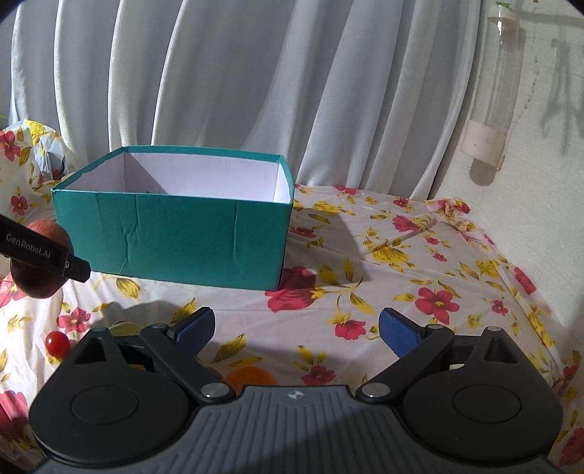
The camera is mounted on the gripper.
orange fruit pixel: (x=252, y=376)
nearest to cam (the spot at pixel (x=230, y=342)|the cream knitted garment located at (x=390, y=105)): not in this picture
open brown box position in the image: not in view
